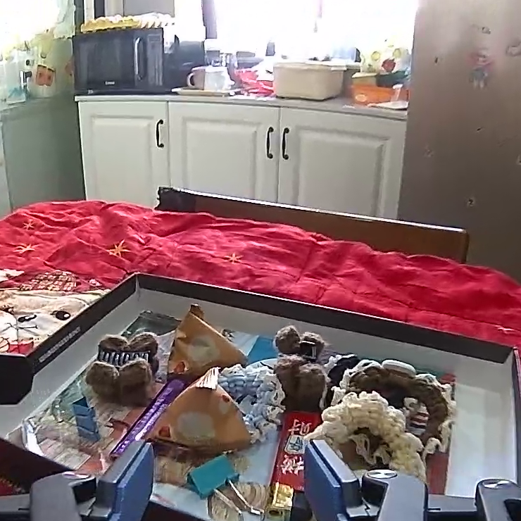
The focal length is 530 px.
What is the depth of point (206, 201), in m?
0.772
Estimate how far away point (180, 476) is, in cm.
29.3
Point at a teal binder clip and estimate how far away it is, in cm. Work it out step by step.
Location: (213, 476)
Edges: (188, 488), (234, 465)
Span in the image = √((234 − 188)² + (488 − 465)²) = 51 px
Actual span ≈ 2.9 cm
Depth = focal length × actual span ÷ span in the image = 530 × 2.9 ÷ 51 = 30.1 cm
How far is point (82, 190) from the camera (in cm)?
232.9
